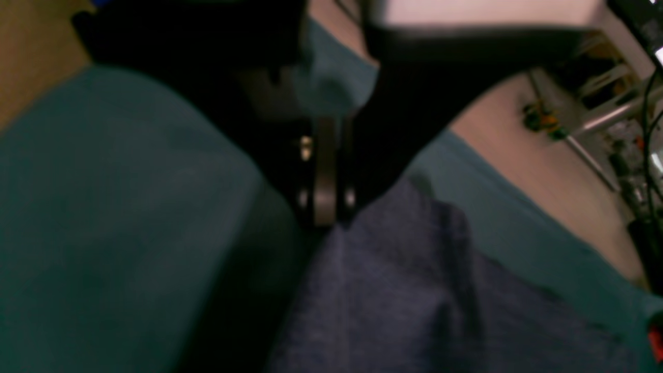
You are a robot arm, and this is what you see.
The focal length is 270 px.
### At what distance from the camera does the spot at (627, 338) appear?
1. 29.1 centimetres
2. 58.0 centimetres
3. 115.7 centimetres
1

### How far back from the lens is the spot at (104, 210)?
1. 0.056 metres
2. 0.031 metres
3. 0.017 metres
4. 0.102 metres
4

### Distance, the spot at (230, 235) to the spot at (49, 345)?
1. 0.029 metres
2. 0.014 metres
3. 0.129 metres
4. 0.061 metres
4

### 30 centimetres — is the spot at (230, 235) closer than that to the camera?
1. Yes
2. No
1

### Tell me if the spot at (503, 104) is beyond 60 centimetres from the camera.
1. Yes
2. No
2

